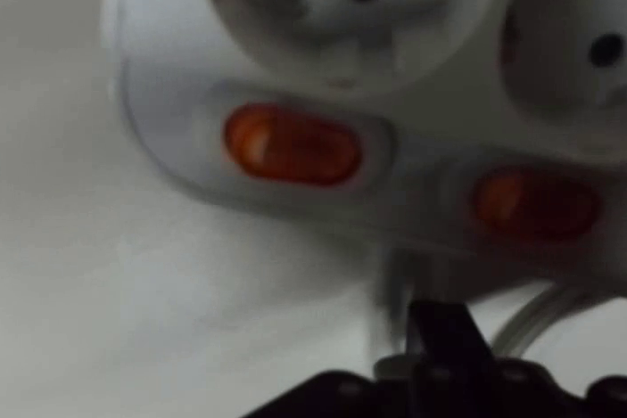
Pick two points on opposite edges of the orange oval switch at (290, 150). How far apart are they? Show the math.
True size ≈ 1.3 cm
Edge pixels: (283, 181), (301, 110)
Size in pixels = √((301 - 283)² + (181 - 110)²) = 73 px
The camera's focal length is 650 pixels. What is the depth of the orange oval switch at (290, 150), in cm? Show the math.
Depth = focal length · true size / size in pixels = 650 · 1.3 / 73 = 11.6 cm
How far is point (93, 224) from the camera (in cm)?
16.8
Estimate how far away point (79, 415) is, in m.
0.194
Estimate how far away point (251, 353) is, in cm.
18.6
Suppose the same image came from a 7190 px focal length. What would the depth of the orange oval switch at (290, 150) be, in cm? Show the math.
Depth = focal length · true size / size in pixels = 7190 · 1.3 / 73 = 128.0 cm
